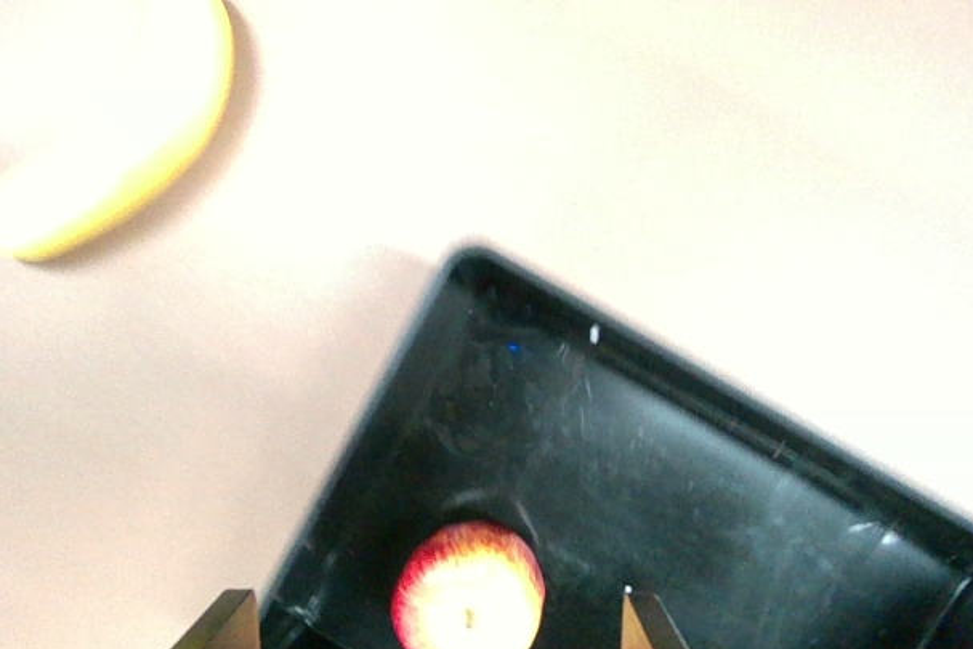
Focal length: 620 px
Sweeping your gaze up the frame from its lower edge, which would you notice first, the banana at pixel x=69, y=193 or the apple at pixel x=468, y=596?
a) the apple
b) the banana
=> a)
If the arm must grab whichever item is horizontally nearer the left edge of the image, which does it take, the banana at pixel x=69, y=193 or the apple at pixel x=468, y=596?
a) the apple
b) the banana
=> b)
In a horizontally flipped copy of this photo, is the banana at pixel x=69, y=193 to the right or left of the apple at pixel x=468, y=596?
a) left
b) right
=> b)
